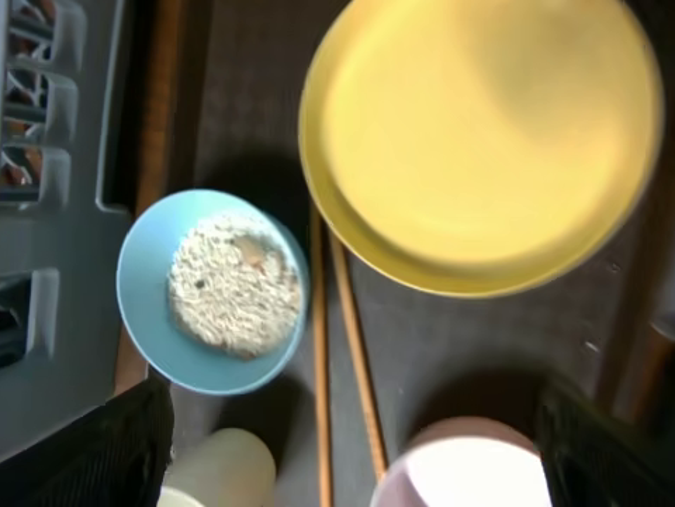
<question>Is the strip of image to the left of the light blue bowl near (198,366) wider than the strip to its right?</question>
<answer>No</answer>
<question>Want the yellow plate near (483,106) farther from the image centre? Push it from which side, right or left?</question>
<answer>Left</answer>
